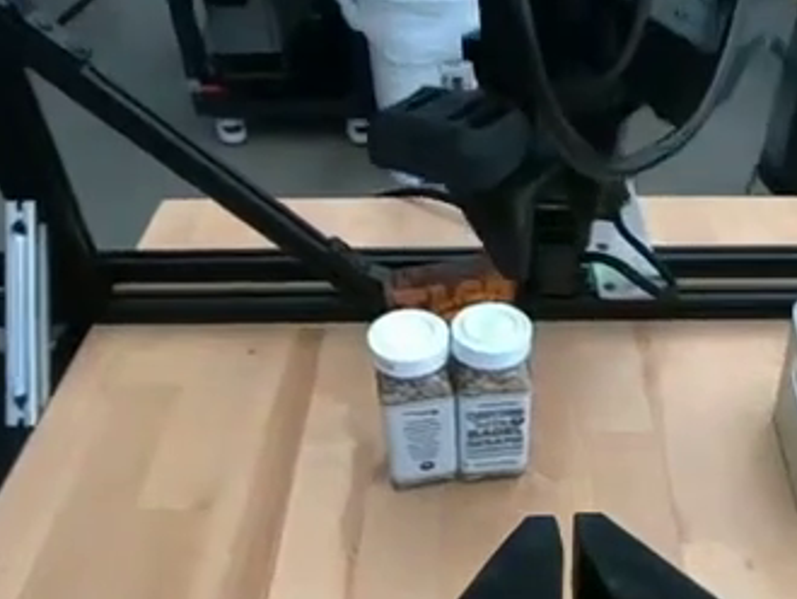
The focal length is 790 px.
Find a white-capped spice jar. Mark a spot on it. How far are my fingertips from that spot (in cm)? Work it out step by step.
Where the fingertips would meet: at (563, 544), depth: about 10.9 cm
White-capped spice jar: at (491, 324), depth: about 43.5 cm
Forward = object depth - fingertip depth = 43.5 - 10.9 = 32.6 cm
Right of the fingertips: about -0.8 cm
Down from the fingertips: about -6.6 cm
Total distance = sqrt(forward^2 + right^2 + down^2) = sqrt(32.6^2 + (-0.8)^2 + (-6.6)^2) = 33.3 cm
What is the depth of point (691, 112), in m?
0.296
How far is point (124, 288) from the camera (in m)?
0.621
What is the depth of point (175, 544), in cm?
45.6
